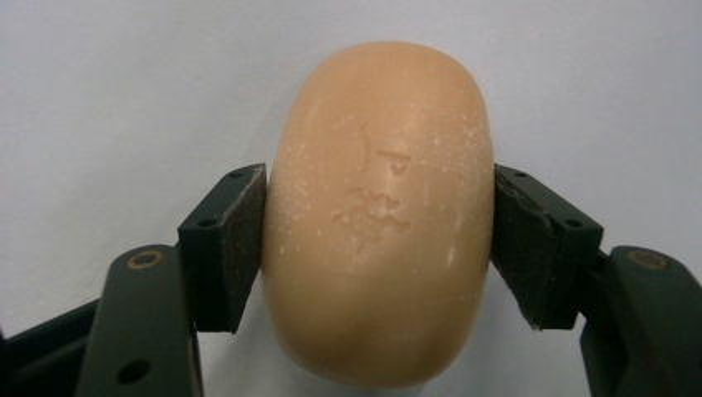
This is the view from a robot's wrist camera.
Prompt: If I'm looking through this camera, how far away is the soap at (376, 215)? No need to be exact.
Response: About 8 cm.

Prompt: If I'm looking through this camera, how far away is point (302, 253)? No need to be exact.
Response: About 8 cm.

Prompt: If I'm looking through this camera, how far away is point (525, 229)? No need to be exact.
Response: About 8 cm.

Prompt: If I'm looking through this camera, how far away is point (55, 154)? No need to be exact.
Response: About 12 cm.

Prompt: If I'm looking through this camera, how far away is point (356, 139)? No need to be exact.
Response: About 8 cm.

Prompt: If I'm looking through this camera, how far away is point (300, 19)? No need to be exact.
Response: About 13 cm.

